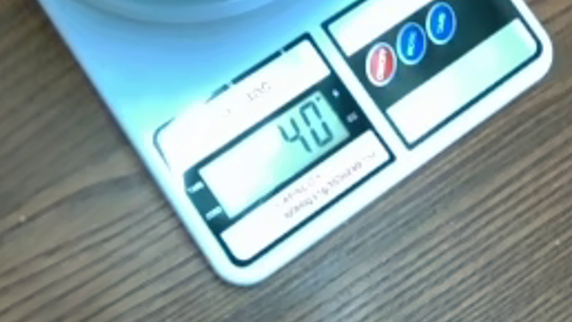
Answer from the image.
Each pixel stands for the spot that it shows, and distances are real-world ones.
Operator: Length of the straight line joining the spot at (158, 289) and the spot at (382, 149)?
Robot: roughly 93 mm
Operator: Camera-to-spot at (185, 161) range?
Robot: roughly 249 mm
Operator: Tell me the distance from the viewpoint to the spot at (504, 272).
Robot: roughly 268 mm
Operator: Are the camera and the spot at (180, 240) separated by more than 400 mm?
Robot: no
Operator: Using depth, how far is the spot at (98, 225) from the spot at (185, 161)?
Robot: roughly 42 mm
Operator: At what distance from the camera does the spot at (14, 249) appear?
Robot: roughly 258 mm
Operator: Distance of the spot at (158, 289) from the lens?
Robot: roughly 258 mm
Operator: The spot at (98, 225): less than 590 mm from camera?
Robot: yes
